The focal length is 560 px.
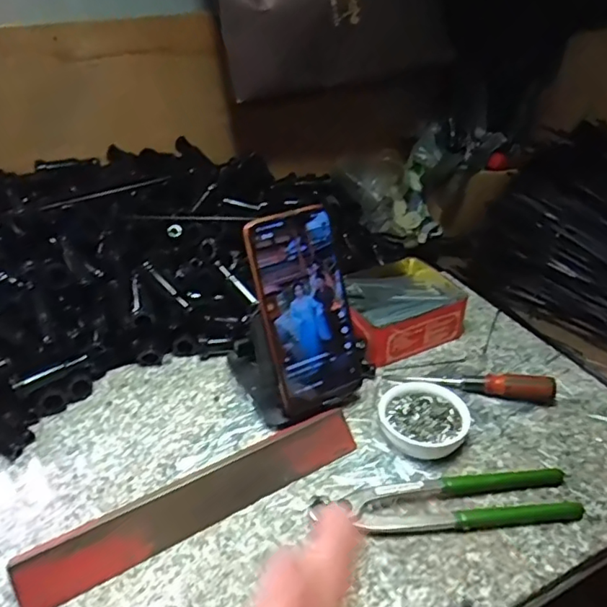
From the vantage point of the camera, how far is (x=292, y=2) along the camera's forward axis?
62.3cm

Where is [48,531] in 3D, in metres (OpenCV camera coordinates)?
(-0.185, 0.166, 0.407)

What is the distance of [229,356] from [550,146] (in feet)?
1.820

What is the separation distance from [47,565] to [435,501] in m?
0.275

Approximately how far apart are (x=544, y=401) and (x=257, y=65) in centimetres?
47.0

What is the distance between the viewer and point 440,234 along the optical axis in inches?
32.33

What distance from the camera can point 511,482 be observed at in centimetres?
43.8

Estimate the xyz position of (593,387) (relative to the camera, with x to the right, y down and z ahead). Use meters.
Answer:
(0.280, 0.081, 0.541)

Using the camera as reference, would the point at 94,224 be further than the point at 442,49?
No

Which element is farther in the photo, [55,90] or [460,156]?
[460,156]

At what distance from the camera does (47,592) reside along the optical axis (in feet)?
1.158

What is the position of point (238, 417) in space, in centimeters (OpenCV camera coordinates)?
(-5.8, 10.2, 50.3)

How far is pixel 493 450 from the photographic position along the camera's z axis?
1.554ft

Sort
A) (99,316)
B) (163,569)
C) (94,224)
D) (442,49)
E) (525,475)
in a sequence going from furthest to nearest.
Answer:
(442,49) → (94,224) → (99,316) → (525,475) → (163,569)

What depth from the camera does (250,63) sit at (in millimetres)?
644

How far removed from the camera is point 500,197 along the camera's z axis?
0.749 meters

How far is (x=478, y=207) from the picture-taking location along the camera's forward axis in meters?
0.778

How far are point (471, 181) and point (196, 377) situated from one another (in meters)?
0.470

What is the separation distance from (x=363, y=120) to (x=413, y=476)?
0.576 meters

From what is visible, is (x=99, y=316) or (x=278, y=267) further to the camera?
(x=99, y=316)

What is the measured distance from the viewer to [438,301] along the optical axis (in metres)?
0.605

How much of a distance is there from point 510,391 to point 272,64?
0.436 m

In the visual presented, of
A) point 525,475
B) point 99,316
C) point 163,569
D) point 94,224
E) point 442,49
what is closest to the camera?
point 163,569
